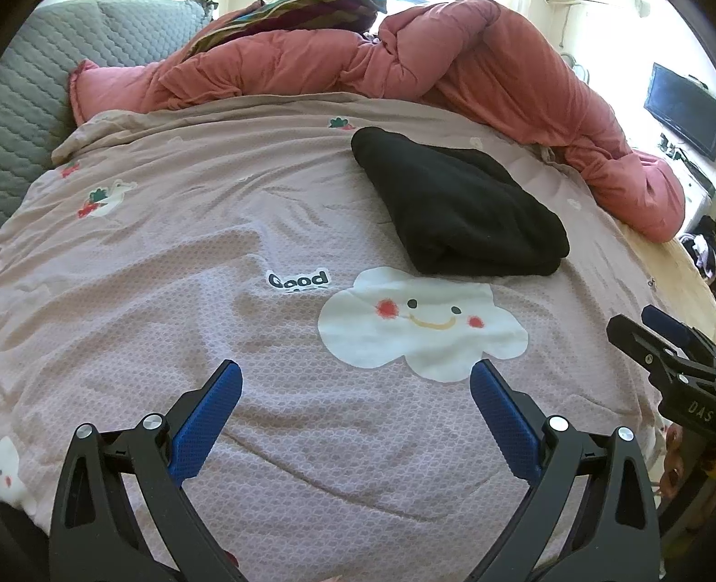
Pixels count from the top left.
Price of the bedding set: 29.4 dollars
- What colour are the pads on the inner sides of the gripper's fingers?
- The pads are blue.
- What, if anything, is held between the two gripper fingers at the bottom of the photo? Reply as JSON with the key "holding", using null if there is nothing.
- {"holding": null}
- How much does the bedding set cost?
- The bedding set costs 29.4 dollars.
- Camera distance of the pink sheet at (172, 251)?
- 192 mm
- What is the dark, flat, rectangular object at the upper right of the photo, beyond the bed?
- A monitor or TV screen
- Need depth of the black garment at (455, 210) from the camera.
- 208 mm
